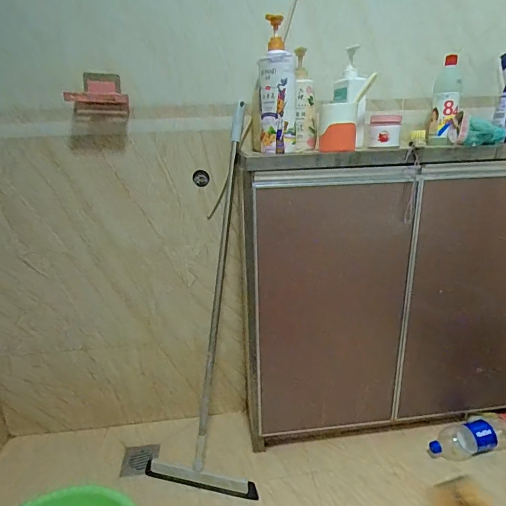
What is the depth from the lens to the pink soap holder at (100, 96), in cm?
84.9
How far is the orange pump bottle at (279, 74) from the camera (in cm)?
78.7
